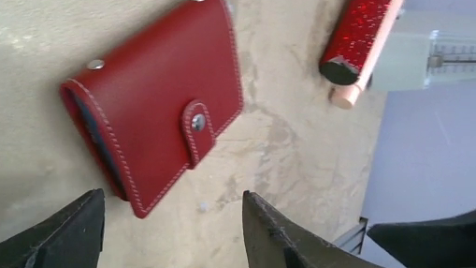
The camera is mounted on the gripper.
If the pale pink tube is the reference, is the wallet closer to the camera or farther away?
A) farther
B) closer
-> B
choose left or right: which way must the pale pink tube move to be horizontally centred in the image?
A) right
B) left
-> B
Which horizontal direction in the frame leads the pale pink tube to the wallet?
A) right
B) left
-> B
